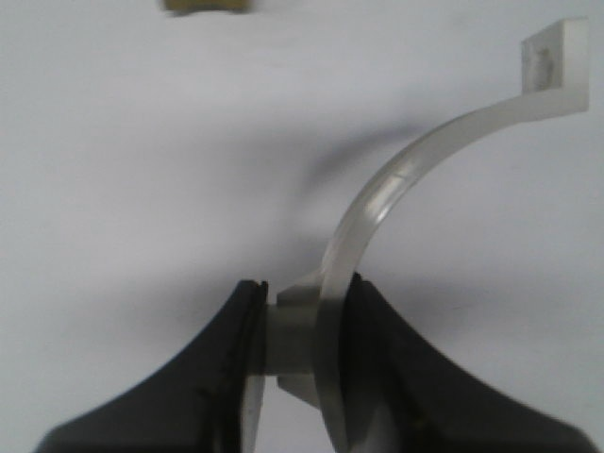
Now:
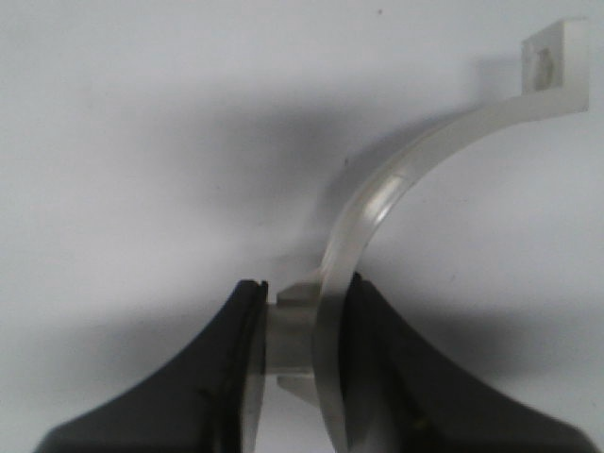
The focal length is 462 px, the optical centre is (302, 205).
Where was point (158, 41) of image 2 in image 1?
[401, 83]
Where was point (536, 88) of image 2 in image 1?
moved
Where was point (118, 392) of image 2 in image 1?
hidden
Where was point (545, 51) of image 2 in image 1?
moved
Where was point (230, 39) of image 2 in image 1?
[449, 82]
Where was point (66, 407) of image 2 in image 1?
hidden
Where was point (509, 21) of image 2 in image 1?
out of view
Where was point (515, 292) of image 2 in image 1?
out of view
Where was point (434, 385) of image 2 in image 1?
on the gripper
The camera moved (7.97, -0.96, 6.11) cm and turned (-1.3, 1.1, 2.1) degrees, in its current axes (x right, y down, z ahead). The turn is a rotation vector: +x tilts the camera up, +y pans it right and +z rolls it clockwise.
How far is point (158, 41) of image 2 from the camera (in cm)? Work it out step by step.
Same point in image 1: (401, 83)
Lens distortion: small
Without the rotation = (401, 83) rotated by (1.3, -1.1, -2.1) degrees = (388, 69)
Shift in x = 388 − 158 = 230 px
Pixels from centre = 388 − 302 = 86 px
Depth = (focal length × move right − pixels from centre × move ahead) ÷ shift = (462 × 7.97 − 86 × 6.11) ÷ 230 = (3682.14 − 525.46) ÷ 230 = 3156.68 ÷ 230 = 13.7 cm
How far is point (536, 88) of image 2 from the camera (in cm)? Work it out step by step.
Same point in image 1: it moved, so can't triangulate
Depth by eye ≈ 12.6 cm
